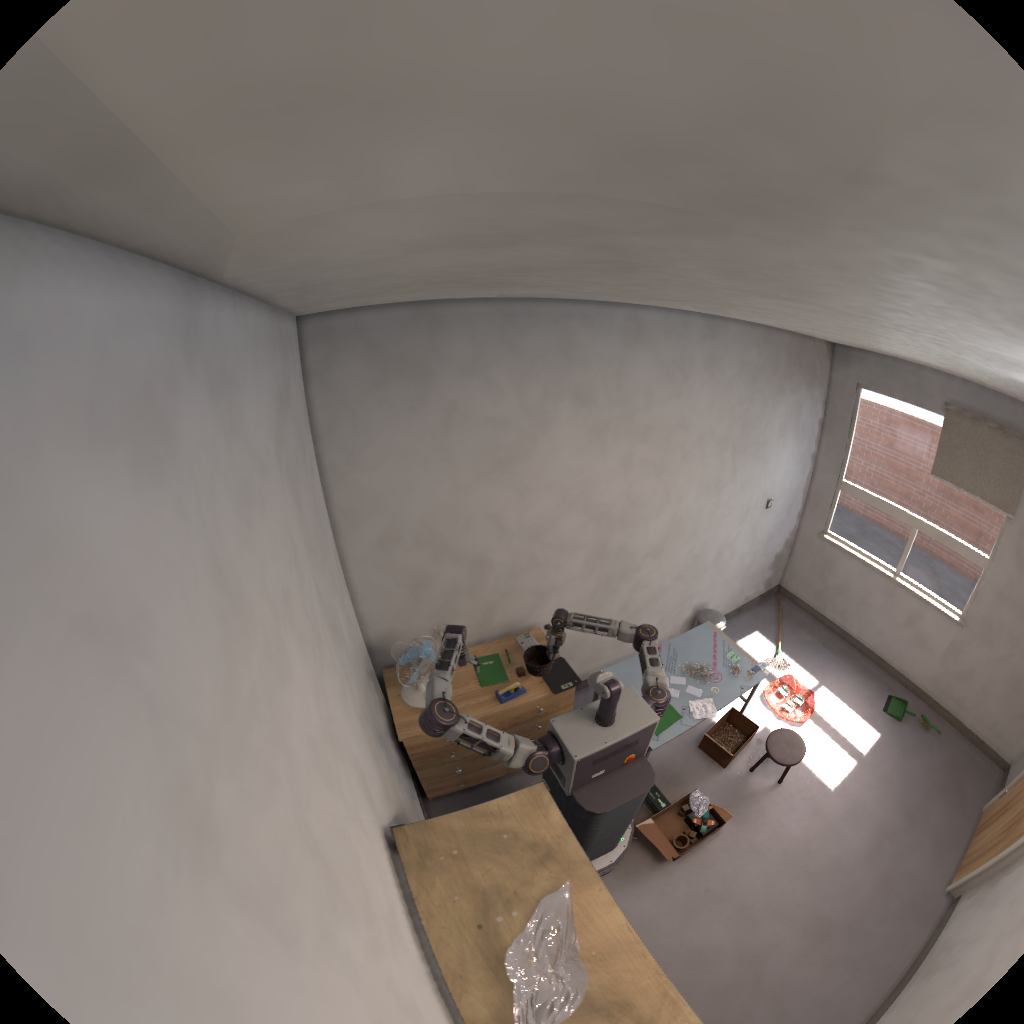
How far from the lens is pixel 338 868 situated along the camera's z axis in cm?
36.2

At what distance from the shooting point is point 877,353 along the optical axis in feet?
7.157

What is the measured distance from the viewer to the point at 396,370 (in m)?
1.495

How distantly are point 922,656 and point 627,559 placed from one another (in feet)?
9.846

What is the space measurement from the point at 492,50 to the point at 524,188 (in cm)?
19.4

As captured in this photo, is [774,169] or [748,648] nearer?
[774,169]

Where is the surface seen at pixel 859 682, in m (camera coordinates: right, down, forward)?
(3.031, 1.487, 2.416)

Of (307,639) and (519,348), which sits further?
(519,348)

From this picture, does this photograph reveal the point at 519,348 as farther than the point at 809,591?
No

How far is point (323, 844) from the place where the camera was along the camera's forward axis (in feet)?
1.185

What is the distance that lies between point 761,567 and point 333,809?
386.4cm

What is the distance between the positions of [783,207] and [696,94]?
0.182 metres

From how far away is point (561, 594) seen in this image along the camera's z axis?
7.685 feet

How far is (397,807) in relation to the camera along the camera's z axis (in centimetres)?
109.1

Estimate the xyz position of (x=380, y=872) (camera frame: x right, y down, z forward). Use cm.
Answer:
(-25.1, 68.8, 53.3)

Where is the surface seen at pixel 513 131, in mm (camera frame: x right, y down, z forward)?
(1, -208, 154)

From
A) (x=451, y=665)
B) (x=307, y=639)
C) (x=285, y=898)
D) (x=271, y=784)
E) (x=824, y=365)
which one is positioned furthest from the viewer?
(x=824, y=365)

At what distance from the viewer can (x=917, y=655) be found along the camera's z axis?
211.5cm

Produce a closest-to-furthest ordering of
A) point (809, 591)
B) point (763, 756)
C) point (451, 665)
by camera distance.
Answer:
point (451, 665) < point (763, 756) < point (809, 591)

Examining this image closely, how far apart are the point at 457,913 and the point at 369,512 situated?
1.500m

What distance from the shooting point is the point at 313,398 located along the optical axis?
1407 millimetres

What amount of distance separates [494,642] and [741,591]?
246.6cm

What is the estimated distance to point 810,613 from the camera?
3.285 meters
